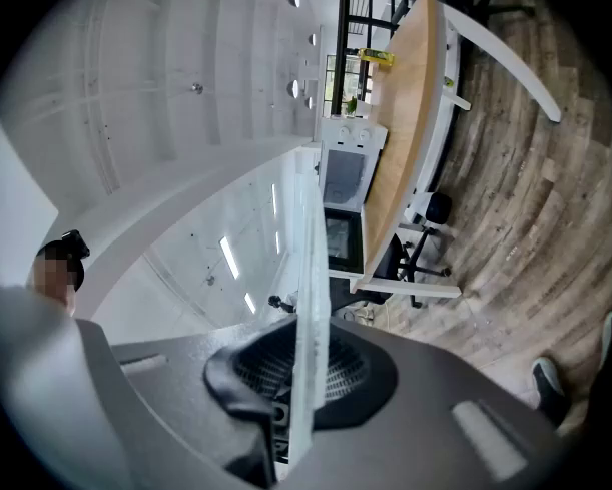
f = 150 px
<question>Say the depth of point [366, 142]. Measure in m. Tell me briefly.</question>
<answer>In camera coordinates, point [366, 142] has a depth of 0.527 m.</answer>
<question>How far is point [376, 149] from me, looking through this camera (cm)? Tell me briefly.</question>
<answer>Looking through the camera, point [376, 149] is about 54.1 cm away.</answer>
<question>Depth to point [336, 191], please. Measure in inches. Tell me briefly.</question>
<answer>Looking through the camera, point [336, 191] is about 31.0 in away.</answer>
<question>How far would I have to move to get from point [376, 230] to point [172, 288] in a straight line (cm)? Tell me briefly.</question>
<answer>The distance of point [376, 230] from point [172, 288] is about 356.1 cm.</answer>
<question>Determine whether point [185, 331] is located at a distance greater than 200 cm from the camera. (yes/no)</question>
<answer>yes</answer>
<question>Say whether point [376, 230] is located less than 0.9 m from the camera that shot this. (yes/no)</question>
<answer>yes</answer>
